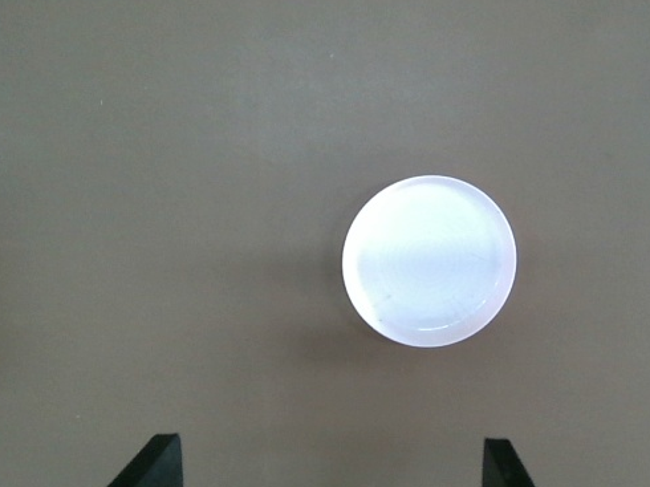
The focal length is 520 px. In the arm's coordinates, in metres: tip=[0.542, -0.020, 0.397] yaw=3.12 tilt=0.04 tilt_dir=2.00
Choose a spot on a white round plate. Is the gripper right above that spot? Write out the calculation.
White round plate: pixel (427, 262)
Where the gripper would land: (350, 264)
Gap right in the picture ≈ 0.083 m
Gap up in the picture ≈ -0.001 m
Picture right, in the arm's axes = (cos(yaw), sin(yaw)) = (cos(3.12), sin(3.12)) = (-1.000, 0.022)
Picture up, in the arm's axes = (-sin(yaw), cos(yaw)) = (-0.022, -1.000)
Move = gap right × picture right + gap up × picture up = 0.083 × (-1.000, 0.022) + (-0.001) × (-0.022, -1.000) = (-0.083, 0.003) m
New position = tip + move = (0.542, -0.020) + (-0.083, 0.003) = (0.459, -0.017) m
Length of the move = √((-0.083)² + 0.003²) = 0.083 m
Lined up (within 0.02 m)? 0.083 ≥ 0.02, so no
